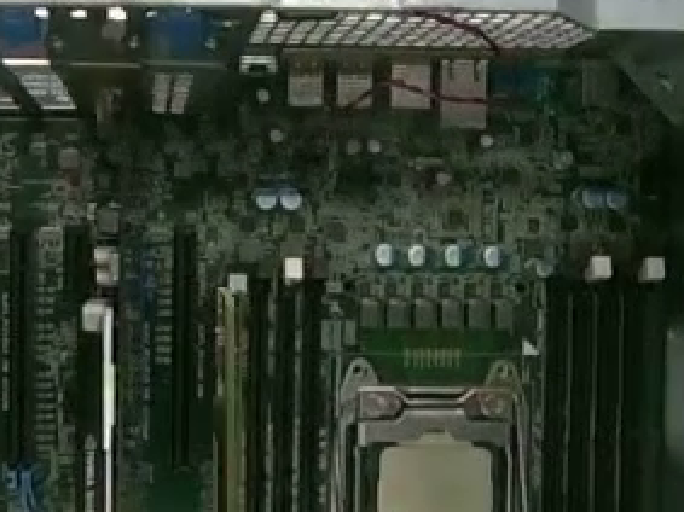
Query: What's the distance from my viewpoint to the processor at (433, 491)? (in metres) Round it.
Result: Approximately 0.37 m
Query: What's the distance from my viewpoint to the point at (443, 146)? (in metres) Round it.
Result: Approximately 0.38 m
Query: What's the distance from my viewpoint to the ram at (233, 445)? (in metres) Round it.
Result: Approximately 0.36 m
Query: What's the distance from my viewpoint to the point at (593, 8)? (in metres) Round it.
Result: Approximately 0.25 m
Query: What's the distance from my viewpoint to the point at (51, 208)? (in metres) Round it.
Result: Approximately 0.35 m
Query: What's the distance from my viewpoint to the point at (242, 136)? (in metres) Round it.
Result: Approximately 0.37 m
